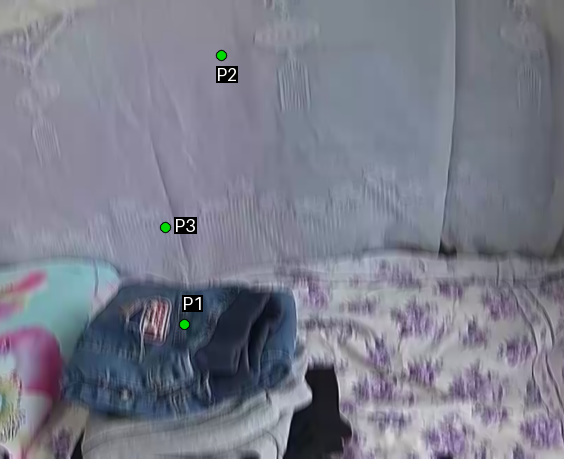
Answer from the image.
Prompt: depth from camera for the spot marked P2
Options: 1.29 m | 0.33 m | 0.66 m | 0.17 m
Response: 0.66 m

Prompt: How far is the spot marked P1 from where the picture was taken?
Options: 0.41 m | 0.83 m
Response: 0.41 m

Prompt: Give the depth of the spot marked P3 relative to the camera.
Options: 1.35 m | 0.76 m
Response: 0.76 m

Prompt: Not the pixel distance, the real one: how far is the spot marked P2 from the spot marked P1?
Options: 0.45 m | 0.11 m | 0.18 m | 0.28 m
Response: 0.45 m

